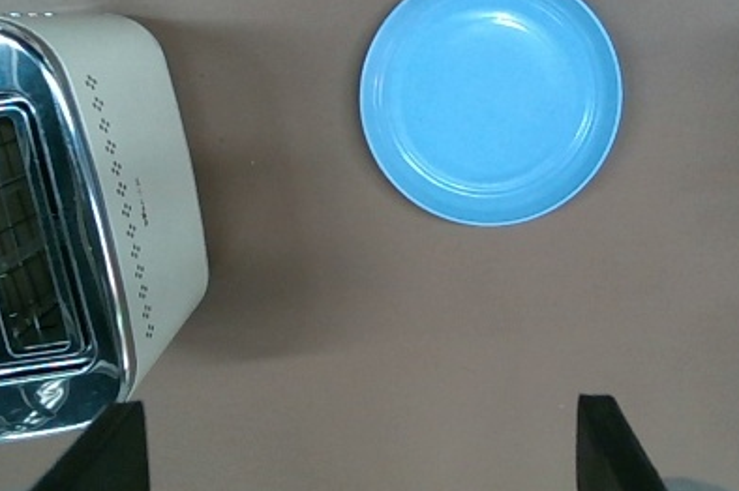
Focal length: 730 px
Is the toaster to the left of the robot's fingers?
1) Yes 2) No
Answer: 1
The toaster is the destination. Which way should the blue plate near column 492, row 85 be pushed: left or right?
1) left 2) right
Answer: 1
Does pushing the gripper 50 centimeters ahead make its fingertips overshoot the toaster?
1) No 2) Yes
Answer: 2
